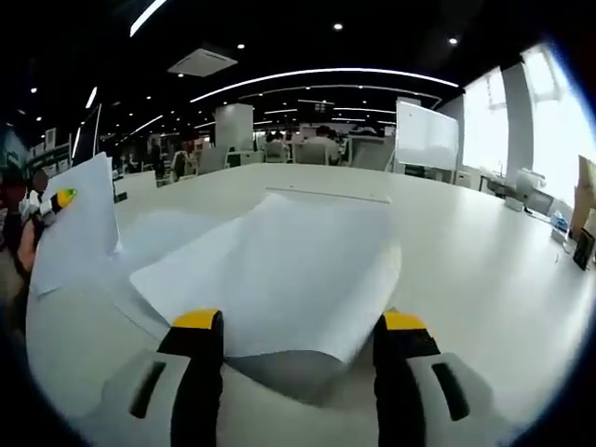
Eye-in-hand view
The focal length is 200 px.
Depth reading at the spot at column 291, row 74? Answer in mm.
Around 3370mm
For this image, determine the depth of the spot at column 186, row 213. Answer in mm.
Around 316mm
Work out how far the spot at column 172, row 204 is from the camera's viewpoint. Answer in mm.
Around 378mm
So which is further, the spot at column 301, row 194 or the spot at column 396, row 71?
The spot at column 396, row 71
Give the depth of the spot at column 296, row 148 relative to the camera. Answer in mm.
Around 2287mm
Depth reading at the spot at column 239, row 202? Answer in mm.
Around 371mm
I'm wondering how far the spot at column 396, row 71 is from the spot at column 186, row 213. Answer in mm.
Around 4430mm
